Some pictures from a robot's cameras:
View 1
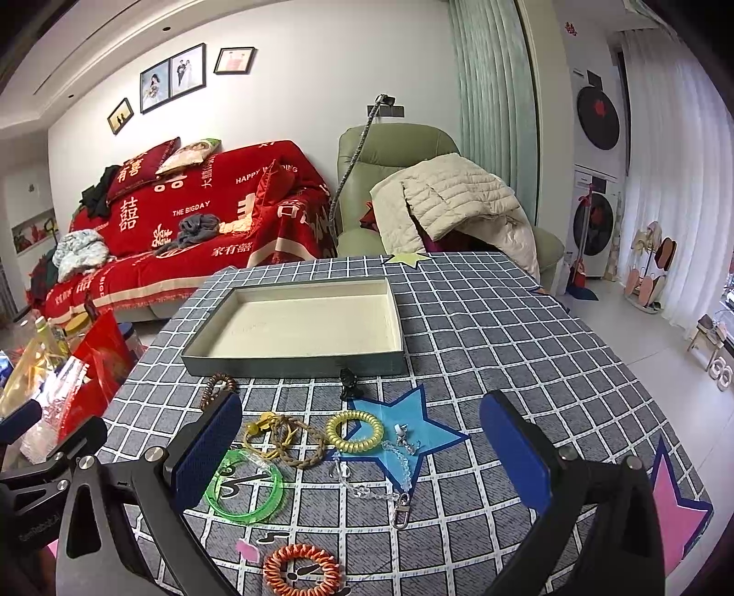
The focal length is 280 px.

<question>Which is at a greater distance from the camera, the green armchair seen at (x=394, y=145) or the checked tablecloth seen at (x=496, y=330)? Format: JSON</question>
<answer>{"estimate": "green armchair"}</answer>
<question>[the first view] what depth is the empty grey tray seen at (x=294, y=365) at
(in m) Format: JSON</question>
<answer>{"estimate_m": 0.32}</answer>
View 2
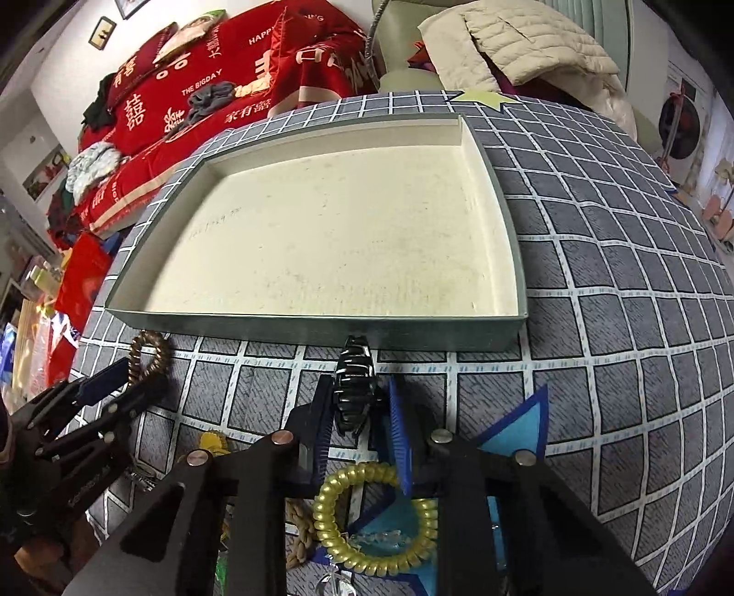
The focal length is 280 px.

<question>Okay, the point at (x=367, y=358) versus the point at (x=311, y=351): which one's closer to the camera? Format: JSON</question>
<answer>{"estimate": "point at (x=367, y=358)"}</answer>
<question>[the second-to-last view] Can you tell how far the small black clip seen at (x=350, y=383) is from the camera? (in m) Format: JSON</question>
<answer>{"estimate_m": 0.29}</answer>
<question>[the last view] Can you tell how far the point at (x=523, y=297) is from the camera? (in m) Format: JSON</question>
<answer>{"estimate_m": 0.10}</answer>
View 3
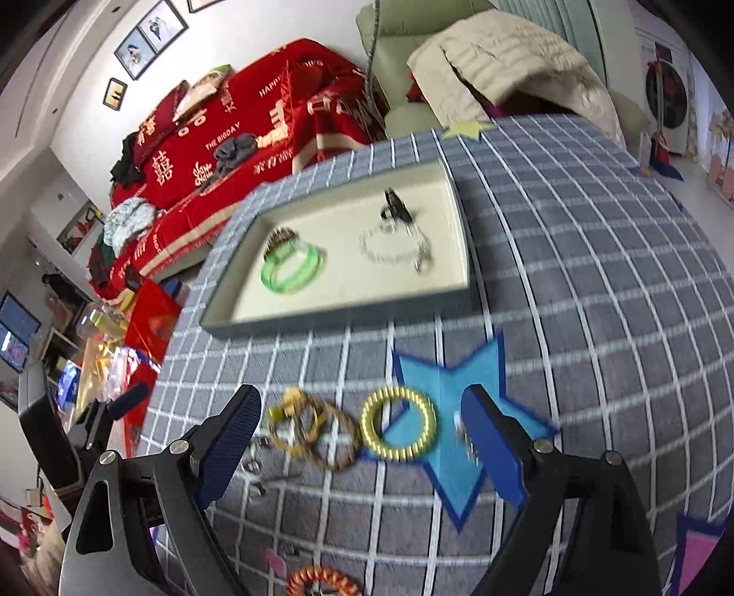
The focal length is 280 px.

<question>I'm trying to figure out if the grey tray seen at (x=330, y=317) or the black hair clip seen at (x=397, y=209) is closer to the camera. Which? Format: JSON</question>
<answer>{"estimate": "grey tray"}</answer>
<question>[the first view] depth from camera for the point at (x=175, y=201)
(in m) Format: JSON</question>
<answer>{"estimate_m": 1.56}</answer>
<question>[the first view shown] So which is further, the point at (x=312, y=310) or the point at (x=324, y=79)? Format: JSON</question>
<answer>{"estimate": "point at (x=324, y=79)"}</answer>
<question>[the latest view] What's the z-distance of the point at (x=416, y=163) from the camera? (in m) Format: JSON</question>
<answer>{"estimate_m": 0.32}</answer>
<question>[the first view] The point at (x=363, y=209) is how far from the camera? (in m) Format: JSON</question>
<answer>{"estimate_m": 1.31}</answer>
